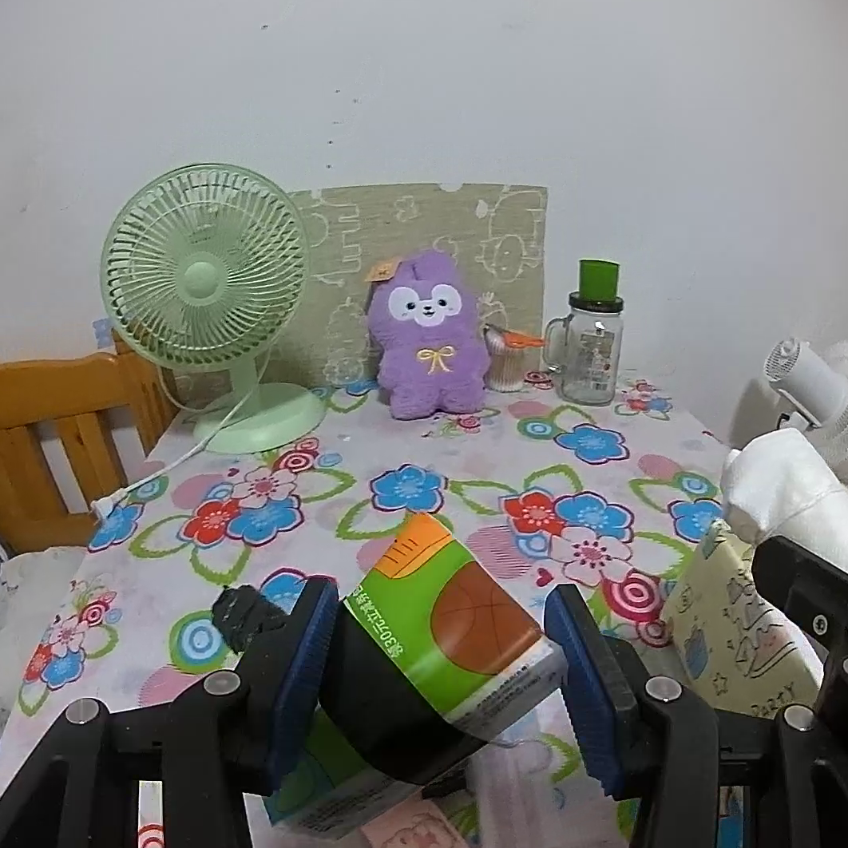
Prompt: Sweeping the purple plush toy at (429,346) closer to the green lid at (598,281): fingers go on which side of the purple plush toy at (429,346), left or right, in the camera view?
Response: left

Prompt: I want a half-size crop that includes the green fan at (206,290). Which half do I discard, left or right?
Response: right

Prompt: If a finger tracing straight across the picture must touch the green lid at (598,281) before the purple plush toy at (429,346), does it start from the left or right?
Response: right

Prompt: To push the green fan at (206,290) off the nearer of the photo's left and right edges, which side of it do I poke, left or right?
Response: right

